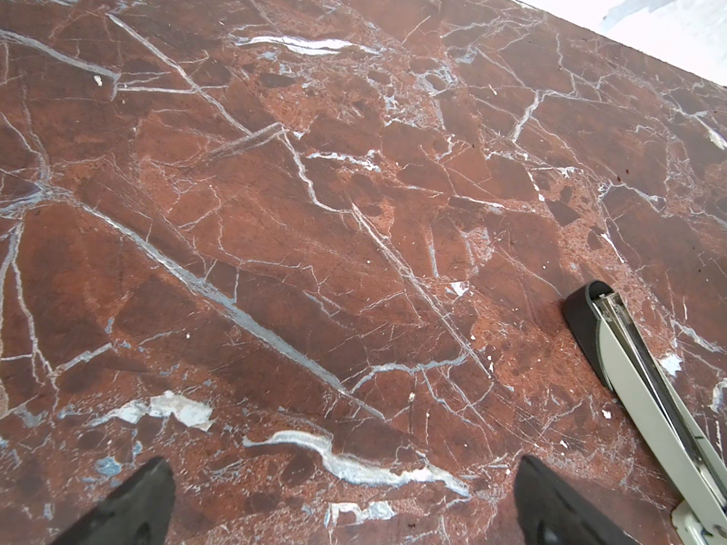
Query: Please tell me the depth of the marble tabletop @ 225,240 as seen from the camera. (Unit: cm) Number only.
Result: 21
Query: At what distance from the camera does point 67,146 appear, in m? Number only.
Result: 0.21
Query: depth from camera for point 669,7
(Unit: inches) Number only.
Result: 17
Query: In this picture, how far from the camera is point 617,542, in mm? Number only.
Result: 66
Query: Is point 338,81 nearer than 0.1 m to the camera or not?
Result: Nope.
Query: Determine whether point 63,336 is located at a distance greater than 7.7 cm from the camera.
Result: Yep.
